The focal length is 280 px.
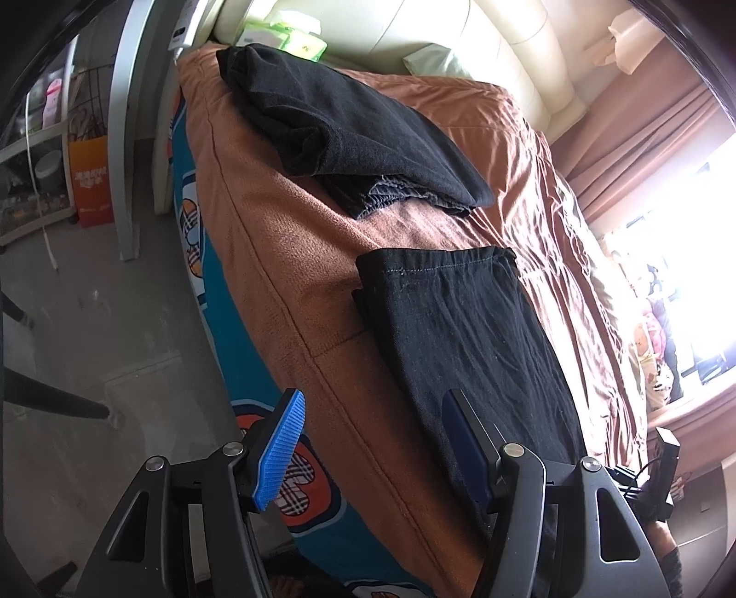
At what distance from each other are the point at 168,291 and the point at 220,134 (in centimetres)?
49.7

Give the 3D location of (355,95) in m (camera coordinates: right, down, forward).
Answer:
(-0.015, -0.246, 0.241)

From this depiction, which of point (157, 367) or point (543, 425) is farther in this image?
point (157, 367)

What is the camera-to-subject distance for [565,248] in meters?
0.628

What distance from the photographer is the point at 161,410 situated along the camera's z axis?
424mm

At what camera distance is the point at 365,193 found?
0.182m

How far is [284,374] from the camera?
15.0cm

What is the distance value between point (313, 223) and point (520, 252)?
40.1 cm

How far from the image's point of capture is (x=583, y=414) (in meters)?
0.357

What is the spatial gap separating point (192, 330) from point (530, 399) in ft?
2.005

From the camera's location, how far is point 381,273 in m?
0.141

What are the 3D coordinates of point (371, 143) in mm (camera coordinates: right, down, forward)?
(1, -112, 157)

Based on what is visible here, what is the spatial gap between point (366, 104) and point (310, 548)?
501 millimetres

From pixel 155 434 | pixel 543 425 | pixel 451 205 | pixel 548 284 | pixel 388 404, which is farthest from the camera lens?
pixel 548 284

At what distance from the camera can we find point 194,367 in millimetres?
499

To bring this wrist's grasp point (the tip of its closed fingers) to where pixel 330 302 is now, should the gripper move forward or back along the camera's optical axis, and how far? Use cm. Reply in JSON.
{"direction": "forward", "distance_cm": 2.3}

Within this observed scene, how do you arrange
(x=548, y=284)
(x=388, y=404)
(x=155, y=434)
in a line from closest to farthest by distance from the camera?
(x=388, y=404), (x=155, y=434), (x=548, y=284)

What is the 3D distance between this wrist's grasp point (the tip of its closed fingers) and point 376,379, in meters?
0.021

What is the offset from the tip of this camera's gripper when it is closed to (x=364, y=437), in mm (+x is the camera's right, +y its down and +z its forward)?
(-2, 27, 10)

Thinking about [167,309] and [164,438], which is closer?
[164,438]

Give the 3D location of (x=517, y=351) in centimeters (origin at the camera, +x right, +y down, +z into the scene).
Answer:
(13.4, 2.9, 23.0)

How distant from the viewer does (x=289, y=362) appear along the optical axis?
0.148 m

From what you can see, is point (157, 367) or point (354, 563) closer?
point (354, 563)

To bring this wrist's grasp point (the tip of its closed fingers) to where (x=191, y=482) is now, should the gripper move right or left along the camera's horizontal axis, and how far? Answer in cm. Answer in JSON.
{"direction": "left", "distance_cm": 5.1}

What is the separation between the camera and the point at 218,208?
0.163 meters

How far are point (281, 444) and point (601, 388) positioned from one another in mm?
696

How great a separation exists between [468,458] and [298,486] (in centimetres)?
24.0
